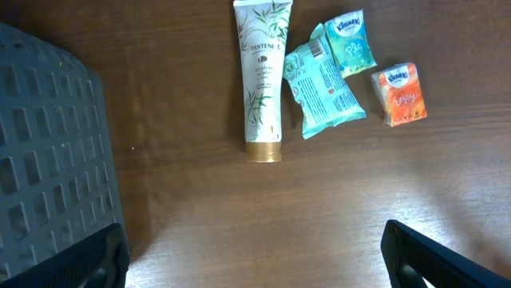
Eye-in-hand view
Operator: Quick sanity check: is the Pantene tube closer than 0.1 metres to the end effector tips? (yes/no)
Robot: no
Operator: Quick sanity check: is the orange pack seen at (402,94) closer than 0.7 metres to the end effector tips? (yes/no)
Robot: yes
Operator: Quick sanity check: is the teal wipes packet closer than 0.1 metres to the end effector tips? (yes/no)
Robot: no
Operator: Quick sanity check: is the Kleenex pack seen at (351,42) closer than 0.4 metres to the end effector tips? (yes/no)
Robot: yes
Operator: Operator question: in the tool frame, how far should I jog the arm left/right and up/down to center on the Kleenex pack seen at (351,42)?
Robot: 0.119 metres right and 0.045 metres up
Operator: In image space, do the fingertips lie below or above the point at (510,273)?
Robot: above
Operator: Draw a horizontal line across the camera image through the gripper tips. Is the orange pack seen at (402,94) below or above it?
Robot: above
